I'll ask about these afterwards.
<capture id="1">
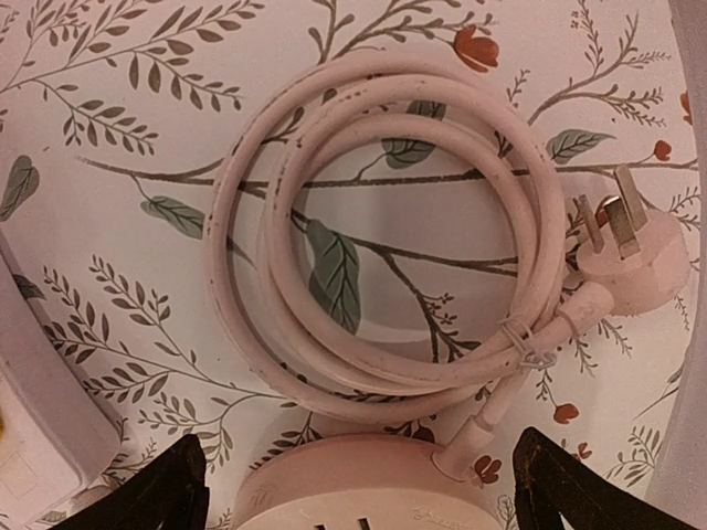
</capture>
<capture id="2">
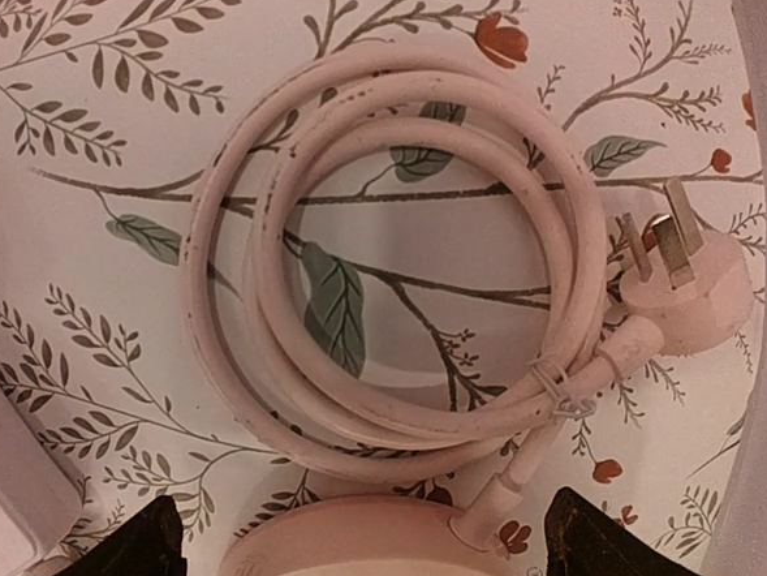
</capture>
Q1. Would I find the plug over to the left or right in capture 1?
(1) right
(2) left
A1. (1)

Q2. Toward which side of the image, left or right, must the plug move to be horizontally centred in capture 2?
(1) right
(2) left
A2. (2)

